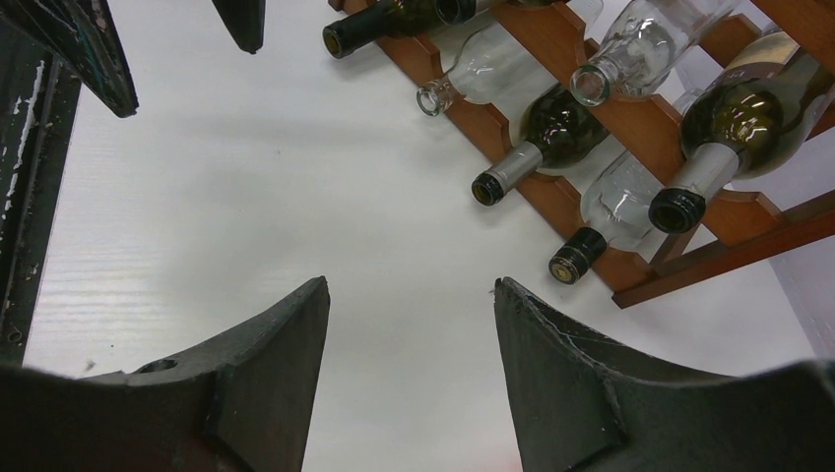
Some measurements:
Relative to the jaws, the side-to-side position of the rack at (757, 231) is 23.4 centimeters right.
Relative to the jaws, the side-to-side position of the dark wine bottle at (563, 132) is 13.6 centimeters right.
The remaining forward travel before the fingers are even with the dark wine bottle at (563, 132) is 23.6 centimeters.
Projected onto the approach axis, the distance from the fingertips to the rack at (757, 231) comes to 10.2 centimeters.
